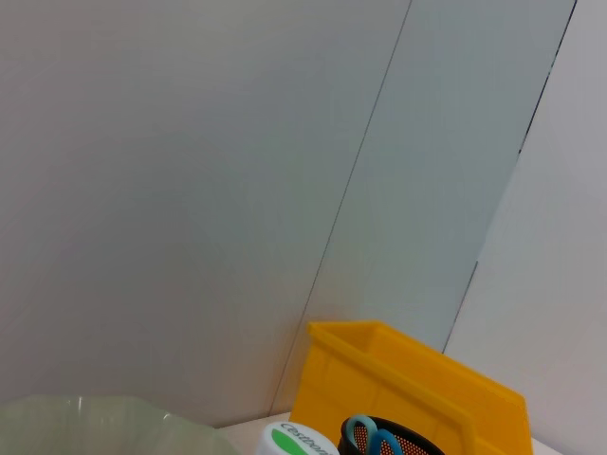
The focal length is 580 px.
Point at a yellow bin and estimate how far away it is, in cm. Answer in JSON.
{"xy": [408, 380], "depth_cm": 51.9}
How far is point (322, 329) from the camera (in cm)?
57.9
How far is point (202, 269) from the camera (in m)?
0.493
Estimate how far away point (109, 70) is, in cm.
37.5
